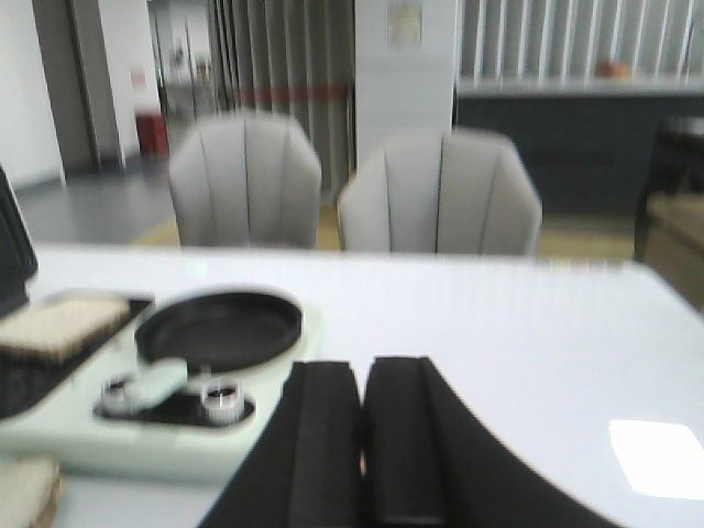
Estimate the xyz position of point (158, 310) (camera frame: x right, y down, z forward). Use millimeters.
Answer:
(-201, 63, 574)

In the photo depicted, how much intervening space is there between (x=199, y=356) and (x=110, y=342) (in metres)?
0.098

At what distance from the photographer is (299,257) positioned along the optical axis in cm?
94.2

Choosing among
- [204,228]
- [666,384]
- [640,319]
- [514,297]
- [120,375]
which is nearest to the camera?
[120,375]

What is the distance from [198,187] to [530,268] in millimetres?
1196

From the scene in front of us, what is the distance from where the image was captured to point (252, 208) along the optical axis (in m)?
1.851

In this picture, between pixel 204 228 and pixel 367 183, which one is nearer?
pixel 367 183

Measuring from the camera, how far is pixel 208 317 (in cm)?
60.5

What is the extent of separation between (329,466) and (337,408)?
0.017 m

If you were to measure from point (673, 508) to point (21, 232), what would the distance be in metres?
0.720

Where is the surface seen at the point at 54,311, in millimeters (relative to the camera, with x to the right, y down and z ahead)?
(-322, 66, 597)

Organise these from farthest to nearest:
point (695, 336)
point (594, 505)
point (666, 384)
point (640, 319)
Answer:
point (640, 319) > point (695, 336) > point (666, 384) > point (594, 505)

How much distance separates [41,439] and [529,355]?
1.620 ft

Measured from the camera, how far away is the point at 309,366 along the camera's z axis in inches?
4.46

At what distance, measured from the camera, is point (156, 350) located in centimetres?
52.7

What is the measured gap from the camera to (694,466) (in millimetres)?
456

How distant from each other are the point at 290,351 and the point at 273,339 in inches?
1.48

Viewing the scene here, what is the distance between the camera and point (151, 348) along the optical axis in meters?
0.527

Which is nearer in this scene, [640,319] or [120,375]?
[120,375]

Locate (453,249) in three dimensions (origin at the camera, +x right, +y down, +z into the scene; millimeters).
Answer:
(262, -6, 1355)

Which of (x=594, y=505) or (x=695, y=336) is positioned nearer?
(x=594, y=505)

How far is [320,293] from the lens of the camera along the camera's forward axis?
0.799 m

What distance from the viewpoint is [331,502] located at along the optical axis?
0.074m
